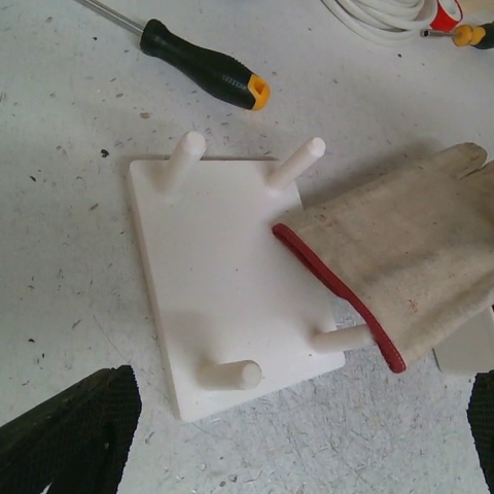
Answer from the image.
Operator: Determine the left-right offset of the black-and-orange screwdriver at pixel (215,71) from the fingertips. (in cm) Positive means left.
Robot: 6.9
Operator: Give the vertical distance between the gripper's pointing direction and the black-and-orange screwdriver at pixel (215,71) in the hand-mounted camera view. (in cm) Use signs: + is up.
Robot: 6.5
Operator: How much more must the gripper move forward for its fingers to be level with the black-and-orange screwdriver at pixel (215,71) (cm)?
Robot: 24.6
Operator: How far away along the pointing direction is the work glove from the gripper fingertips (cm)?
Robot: 17.8
